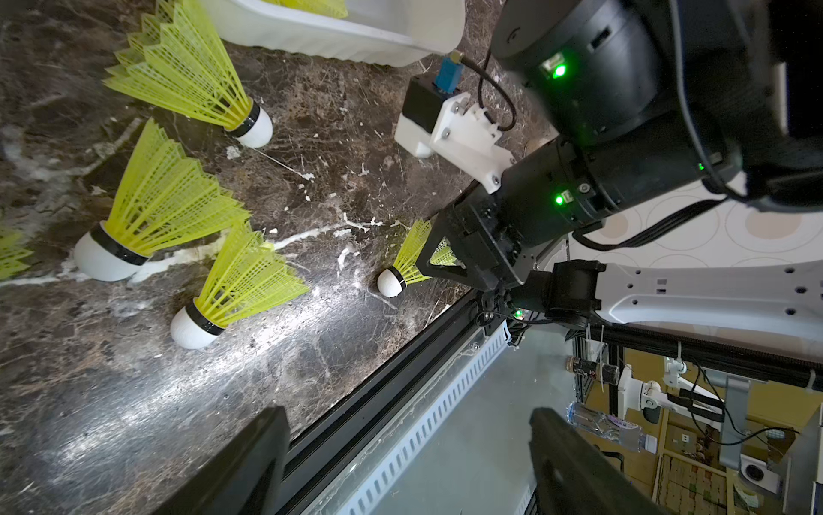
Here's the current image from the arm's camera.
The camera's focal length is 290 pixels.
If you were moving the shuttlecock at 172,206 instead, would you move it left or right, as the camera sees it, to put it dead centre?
Right.

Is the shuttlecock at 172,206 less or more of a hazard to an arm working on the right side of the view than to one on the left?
Less.

